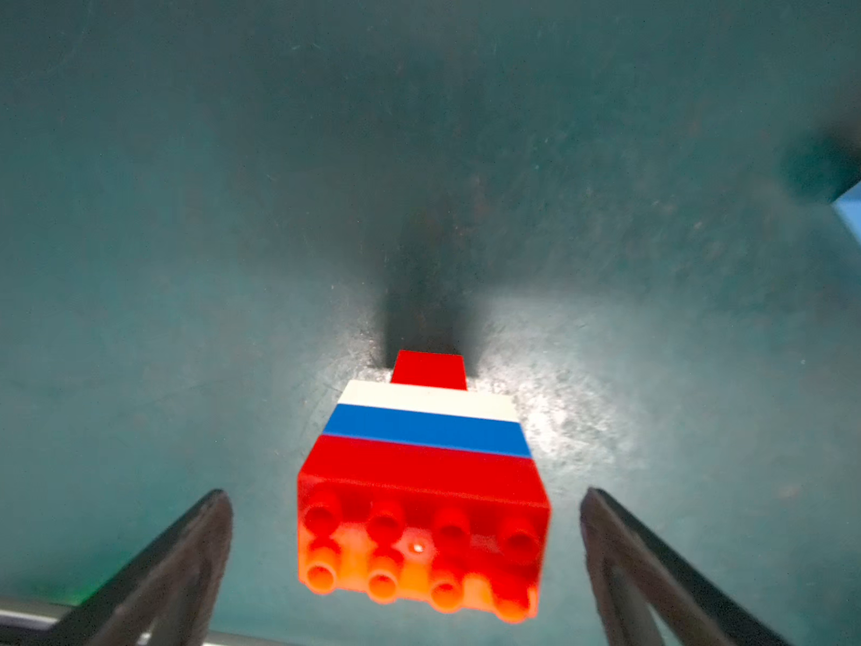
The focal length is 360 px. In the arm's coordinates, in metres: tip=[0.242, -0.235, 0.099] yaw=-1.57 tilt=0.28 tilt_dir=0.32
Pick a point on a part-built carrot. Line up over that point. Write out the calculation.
Part-built carrot: pixel (424, 481)
Spot straight below the gripper: (406, 519)
Error right in the picture ≈ 0.005 m
Error up in the picture ≈ 0.012 m
Picture right, in the arm's axes = (cos(yaw), sin(yaw)) = (cos(-1.57), sin(-1.57)) = (0.001, -1.000)
Picture up, in the arm's axes = (-sin(yaw), cos(yaw)) = (1.000, 0.001)
Move = error right · picture right + error up · picture up = 0.005 · (0.001, -1.000) + 0.012 · (1.000, 0.001) = (0.012, -0.005) m
Target = tip + move = (0.242, -0.235) + (0.012, -0.005) = (0.254, -0.240) m
Distance to move = √(0.012² + (-0.005)²) = 0.013 m
Lined up before moving (within 0.02 m)? 0.013 < 0.02, so yes
